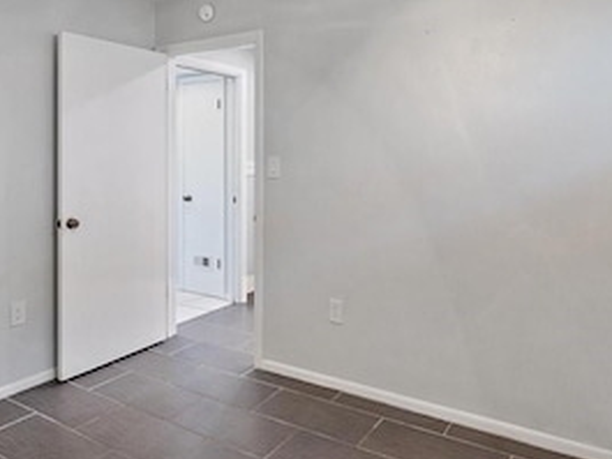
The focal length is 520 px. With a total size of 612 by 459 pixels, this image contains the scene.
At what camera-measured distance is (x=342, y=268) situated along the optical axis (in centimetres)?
290

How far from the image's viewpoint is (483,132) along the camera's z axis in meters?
2.38

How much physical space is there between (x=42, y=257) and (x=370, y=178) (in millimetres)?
1865

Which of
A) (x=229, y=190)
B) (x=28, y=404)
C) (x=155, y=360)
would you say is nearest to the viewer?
(x=28, y=404)

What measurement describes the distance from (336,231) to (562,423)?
131 cm

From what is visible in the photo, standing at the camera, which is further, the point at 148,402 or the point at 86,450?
the point at 148,402

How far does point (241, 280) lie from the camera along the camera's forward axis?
4689mm

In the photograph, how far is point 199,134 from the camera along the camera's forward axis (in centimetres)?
465

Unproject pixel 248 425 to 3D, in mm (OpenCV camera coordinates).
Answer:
(-278, 869, 2633)

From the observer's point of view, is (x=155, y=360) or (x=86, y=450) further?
(x=155, y=360)

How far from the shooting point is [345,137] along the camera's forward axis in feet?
9.04

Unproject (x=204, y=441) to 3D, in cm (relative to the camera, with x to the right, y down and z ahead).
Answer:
(-45, 89, 249)

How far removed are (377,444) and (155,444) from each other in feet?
3.18

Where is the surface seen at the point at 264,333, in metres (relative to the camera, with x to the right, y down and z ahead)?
(-0.25, 0.56, 3.23)

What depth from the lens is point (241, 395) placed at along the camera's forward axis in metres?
2.93

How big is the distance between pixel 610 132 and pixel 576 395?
3.63 ft

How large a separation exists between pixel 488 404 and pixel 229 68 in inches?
122

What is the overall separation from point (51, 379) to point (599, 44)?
10.6ft

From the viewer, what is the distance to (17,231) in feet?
9.16

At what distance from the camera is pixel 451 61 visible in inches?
94.4

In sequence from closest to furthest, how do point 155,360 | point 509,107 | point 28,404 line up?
point 509,107
point 28,404
point 155,360

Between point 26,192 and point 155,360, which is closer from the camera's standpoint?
point 26,192

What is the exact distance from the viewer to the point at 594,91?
212 cm
